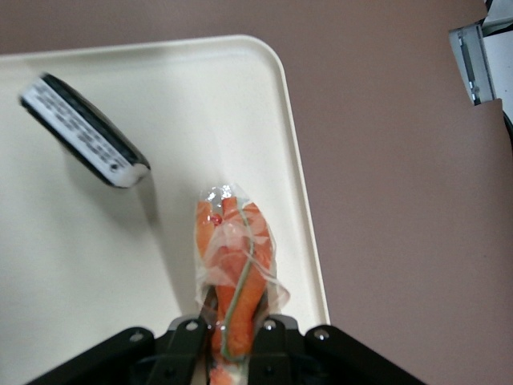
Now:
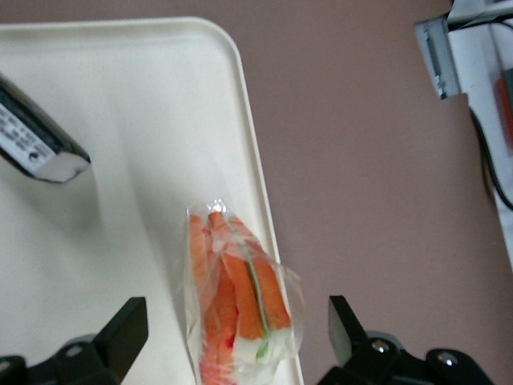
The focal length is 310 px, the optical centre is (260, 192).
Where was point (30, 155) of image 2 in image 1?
[111, 166]
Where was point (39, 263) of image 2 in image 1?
[108, 258]
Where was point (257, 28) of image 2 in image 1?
[298, 42]
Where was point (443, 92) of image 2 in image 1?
[477, 98]
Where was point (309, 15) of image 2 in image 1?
[346, 28]
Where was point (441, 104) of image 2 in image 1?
[474, 110]
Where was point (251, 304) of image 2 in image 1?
moved
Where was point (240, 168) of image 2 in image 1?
[282, 173]
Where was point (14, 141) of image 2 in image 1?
[99, 155]
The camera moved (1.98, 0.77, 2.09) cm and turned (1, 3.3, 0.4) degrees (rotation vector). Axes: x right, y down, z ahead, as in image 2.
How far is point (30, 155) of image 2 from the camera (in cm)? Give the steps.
Match in image 1: (111, 166)
Lens distortion: small
Corrected for the turn = (111, 166) rotated by (-1, -3.3, -0.4) degrees = (88, 172)
Parallax in x = 88 − 30 = 58 px
Pixels from centre = 88 − 260 = -172 px
Depth = (focal length × move right − pixels from centre × move ahead) ÷ parallax = (310 × 1.98 − (-172) × 2.09) ÷ 58 = (613.8 − (-359.48)) ÷ 58 = 973.28 ÷ 58 = 16.8 cm
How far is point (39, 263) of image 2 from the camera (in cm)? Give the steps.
Match in image 1: (108, 258)
Lens distortion: small
Corrected for the turn = (108, 258) rotated by (-1, -3.3, -0.4) degrees = (85, 267)
Parallax in x = 85 − 39 = 46 px
Pixels from centre = 85 − 260 = -175 px
Depth = (focal length × move right − pixels from centre × move ahead) ÷ parallax = (310 × 1.98 − (-175) × 2.09) ÷ 46 = (613.8 − (-365.75)) ÷ 46 = 979.55 ÷ 46 = 21.3 cm
